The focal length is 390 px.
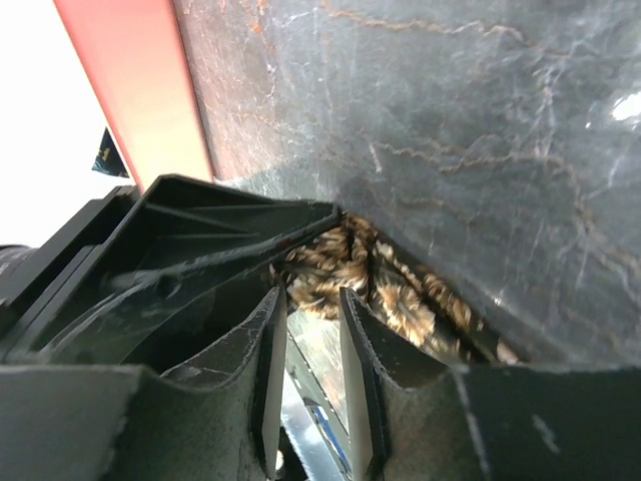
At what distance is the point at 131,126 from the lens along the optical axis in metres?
0.361

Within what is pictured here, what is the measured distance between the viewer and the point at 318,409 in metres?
0.413

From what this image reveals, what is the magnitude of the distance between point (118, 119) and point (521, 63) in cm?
35.8

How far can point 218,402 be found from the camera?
0.158 ft

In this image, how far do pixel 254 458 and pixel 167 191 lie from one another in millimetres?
132

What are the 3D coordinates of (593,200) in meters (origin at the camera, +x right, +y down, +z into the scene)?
(0.053, -0.008, 0.074)

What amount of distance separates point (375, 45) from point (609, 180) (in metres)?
0.073

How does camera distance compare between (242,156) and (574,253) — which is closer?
(574,253)

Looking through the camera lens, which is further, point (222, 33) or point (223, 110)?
point (223, 110)

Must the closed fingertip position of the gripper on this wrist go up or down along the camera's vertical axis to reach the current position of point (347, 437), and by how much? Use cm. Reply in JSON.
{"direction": "down", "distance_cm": 15.7}

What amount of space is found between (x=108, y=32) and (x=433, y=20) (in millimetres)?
307

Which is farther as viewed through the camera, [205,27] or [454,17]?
[205,27]

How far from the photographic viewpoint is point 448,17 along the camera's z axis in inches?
3.45

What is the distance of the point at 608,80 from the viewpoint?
2.53 inches

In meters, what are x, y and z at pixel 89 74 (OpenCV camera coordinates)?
(-0.186, -0.135, 0.315)

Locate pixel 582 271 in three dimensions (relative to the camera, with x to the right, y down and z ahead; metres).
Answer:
(0.056, 0.006, 0.082)

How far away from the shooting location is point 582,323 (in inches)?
3.41

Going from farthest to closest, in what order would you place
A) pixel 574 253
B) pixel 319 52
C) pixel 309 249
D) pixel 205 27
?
pixel 205 27 > pixel 309 249 > pixel 319 52 > pixel 574 253

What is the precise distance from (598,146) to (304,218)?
0.374 ft

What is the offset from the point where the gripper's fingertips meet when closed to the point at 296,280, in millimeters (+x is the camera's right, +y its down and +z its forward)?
(-7, -4, 17)

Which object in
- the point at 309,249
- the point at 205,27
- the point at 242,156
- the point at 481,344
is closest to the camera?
the point at 481,344

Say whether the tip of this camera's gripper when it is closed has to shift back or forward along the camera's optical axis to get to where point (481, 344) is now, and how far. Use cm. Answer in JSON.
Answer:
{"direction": "back", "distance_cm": 2.9}

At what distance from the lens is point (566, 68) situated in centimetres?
6.9

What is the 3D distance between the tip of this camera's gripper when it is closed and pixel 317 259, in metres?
0.019

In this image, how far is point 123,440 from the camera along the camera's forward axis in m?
0.032

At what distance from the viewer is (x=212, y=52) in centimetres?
27.0

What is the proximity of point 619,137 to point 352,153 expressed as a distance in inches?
3.71
